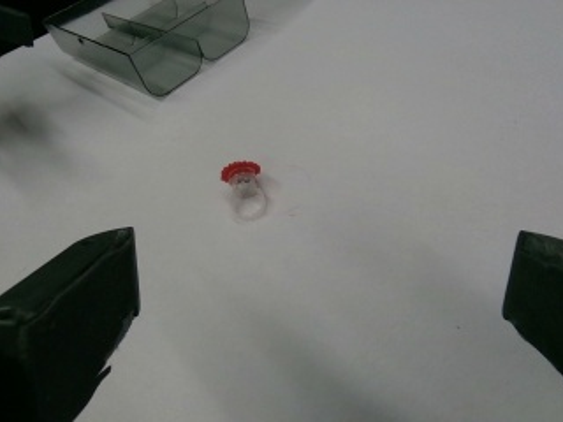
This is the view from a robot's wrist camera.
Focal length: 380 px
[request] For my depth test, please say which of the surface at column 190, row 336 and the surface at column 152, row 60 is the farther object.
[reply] surface at column 152, row 60
